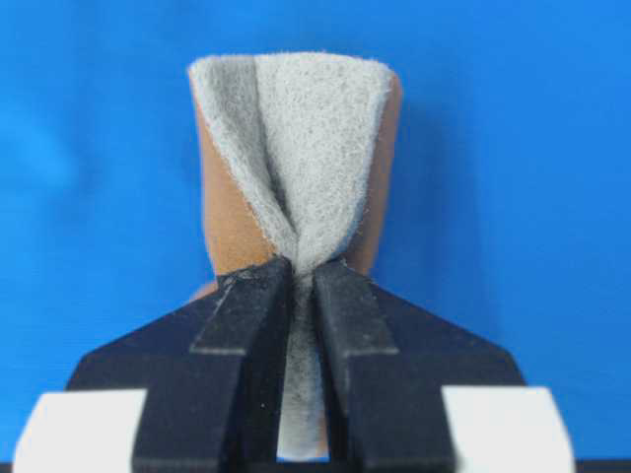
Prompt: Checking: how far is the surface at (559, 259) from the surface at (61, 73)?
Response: 6.6 inches.

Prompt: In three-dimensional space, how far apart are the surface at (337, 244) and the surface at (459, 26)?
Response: 3.7 inches.

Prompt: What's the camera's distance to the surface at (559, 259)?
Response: 7.6 inches.

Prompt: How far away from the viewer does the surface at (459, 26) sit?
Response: 8.0 inches.

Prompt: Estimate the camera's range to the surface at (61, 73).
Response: 8.1 inches.

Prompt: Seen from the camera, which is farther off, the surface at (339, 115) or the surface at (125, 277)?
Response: The surface at (125, 277).

